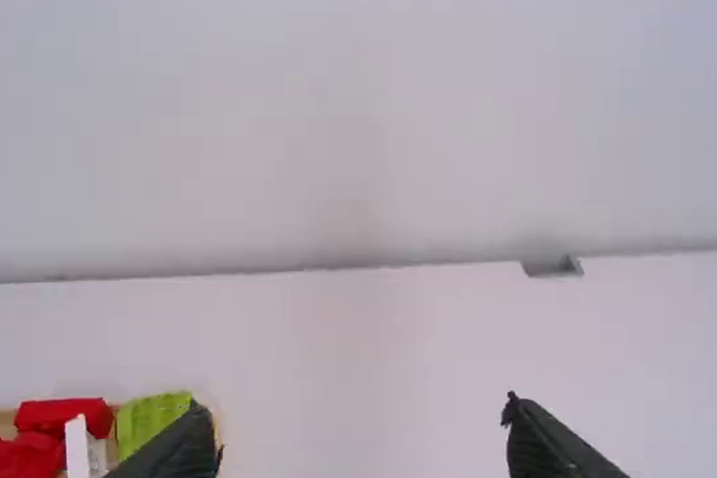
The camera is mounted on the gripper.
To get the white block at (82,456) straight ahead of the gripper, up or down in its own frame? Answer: down
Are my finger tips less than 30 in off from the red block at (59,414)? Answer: yes
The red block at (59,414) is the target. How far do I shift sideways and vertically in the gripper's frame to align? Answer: left: 9.3 in, down: 8.7 in
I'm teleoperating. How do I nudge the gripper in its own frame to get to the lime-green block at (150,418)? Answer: left: 6.5 in, down: 8.9 in, forward: 9.0 in
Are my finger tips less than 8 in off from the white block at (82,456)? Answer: no
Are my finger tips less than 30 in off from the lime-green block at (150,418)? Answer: yes
